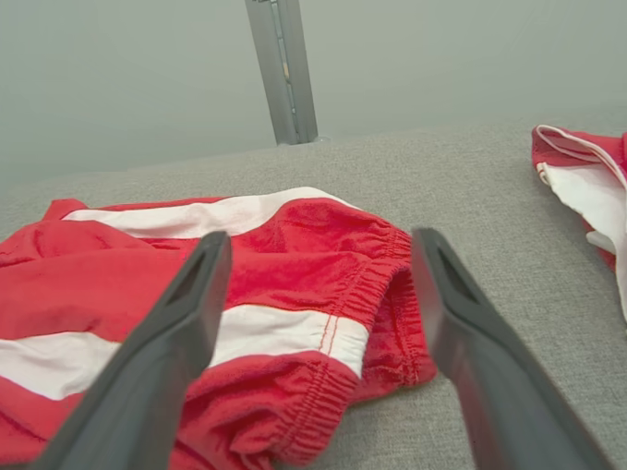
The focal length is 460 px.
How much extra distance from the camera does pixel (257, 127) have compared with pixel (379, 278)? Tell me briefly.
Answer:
Roughly 552 mm farther from the camera.
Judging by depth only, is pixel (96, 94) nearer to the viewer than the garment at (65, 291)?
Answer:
No.
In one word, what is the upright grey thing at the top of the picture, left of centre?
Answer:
Post
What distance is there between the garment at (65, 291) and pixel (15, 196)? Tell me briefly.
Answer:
I get 284 mm.
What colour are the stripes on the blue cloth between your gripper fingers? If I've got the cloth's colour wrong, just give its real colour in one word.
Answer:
Red
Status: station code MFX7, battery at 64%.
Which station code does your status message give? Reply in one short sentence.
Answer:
The station code is MFX7.
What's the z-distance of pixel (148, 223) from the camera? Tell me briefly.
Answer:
Pixel (148, 223) sits about 316 mm away.
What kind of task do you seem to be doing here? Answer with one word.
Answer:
Folding
